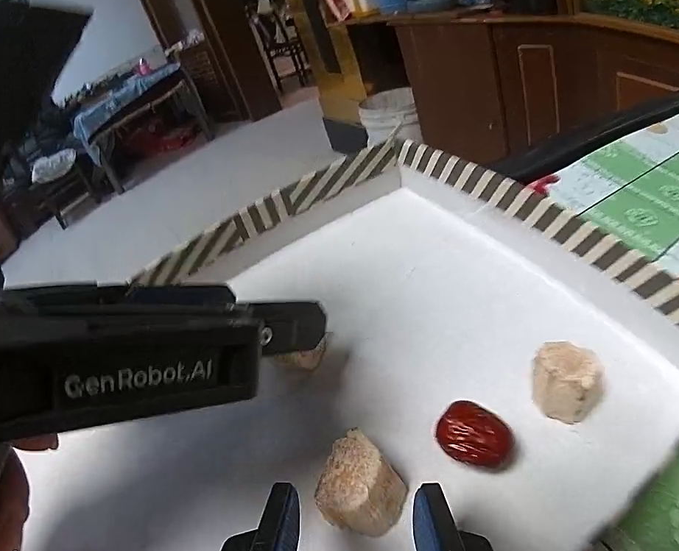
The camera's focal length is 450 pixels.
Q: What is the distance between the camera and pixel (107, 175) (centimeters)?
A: 332.1 centimeters
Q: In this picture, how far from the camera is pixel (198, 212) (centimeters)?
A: 241.6 centimeters
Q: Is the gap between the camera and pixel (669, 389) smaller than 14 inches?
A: Yes
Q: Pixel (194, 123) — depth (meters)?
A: 3.730 meters
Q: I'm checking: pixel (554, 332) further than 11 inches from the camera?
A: No
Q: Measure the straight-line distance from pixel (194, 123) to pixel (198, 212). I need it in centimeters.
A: 172.9 centimeters
